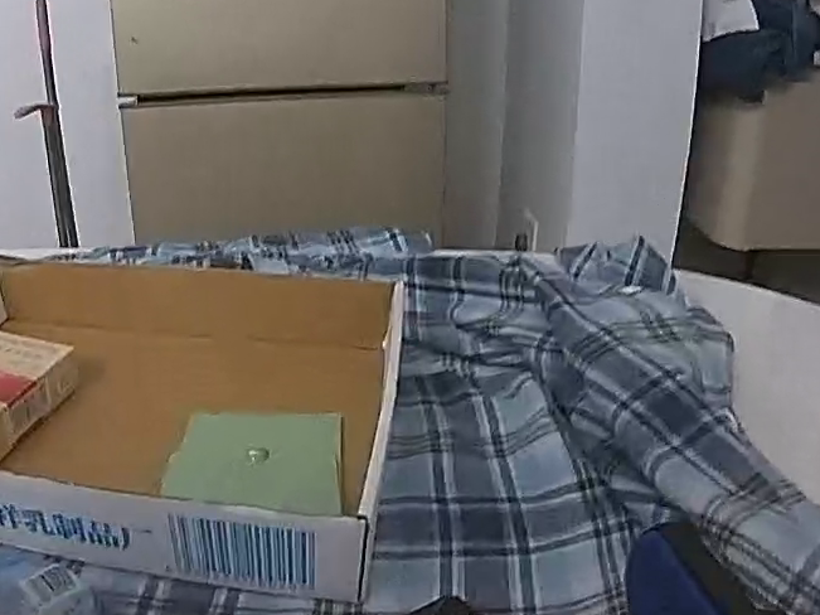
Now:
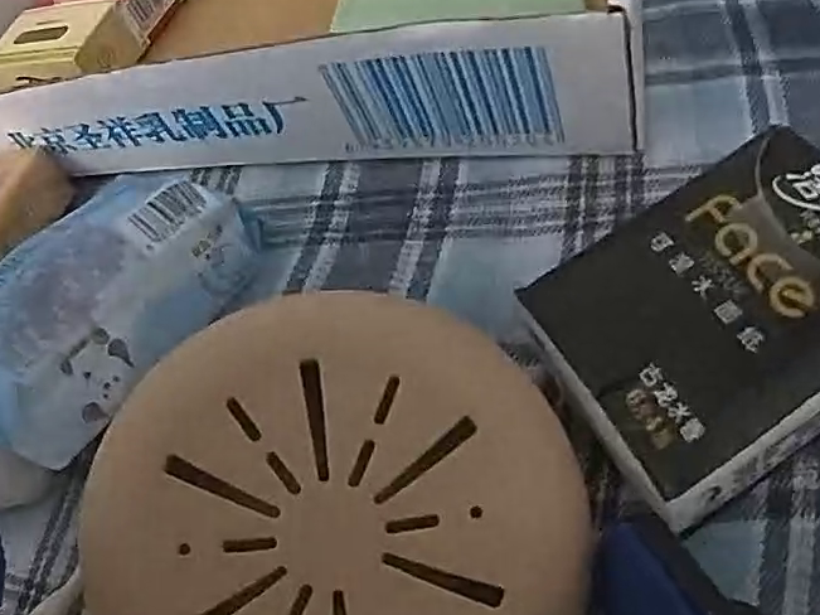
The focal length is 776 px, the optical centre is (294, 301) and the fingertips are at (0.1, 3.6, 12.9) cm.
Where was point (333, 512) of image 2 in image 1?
out of view
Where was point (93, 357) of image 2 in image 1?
out of view
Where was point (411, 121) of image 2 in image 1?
[216, 561]
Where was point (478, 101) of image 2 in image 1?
[263, 557]
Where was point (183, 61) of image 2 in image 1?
[67, 483]
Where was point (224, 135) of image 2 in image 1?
[84, 540]
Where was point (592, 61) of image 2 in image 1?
[341, 546]
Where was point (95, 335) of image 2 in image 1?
out of view
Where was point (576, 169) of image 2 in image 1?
[317, 607]
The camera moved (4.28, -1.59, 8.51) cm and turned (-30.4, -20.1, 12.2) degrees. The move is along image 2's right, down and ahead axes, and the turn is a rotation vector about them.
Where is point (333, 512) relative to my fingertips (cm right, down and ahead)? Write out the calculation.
Match in image 1: out of view, so can't triangulate
Depth by eye ≈ 11.0 cm
Right of the camera = (x - centre x) · depth / focal length = (333 - 294) · 11.0 / 776 = 0.6 cm
Down from the camera = (y - centre y) · depth / focal length = (512 - 301) · 11.0 / 776 = 3.0 cm
From the fingertips = (right, down, depth) - fingertips = (0.6, 3.0, 11.0) - (0.1, 3.6, 12.9) = (0.5, -0.6, -1.9) cm
Would the fingertips close on that exact spot? maybe
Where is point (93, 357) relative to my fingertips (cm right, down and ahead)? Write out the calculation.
Match in image 1: out of view, so can't triangulate
Depth by eye ≈ 14.5 cm
Right of the camera = (x - centre x) · depth / focal length = (93 - 294) · 14.5 / 776 = -3.8 cm
Down from the camera = (y - centre y) · depth / focal length = (357 - 301) · 14.5 / 776 = 1.0 cm
From the fingertips = (right, down, depth) - fingertips = (-3.8, 1.0, 14.5) - (0.1, 3.6, 12.9) = (-3.9, -2.6, 1.6) cm
Would the fingertips close on that exact spot? no
